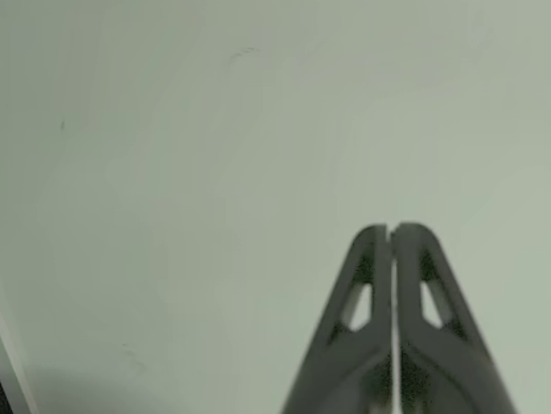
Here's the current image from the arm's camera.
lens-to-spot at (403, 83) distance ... 569 mm
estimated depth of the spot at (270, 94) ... 596 mm
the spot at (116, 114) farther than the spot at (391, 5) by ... 98 mm
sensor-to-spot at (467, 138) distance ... 585 mm
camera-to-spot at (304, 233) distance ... 670 mm
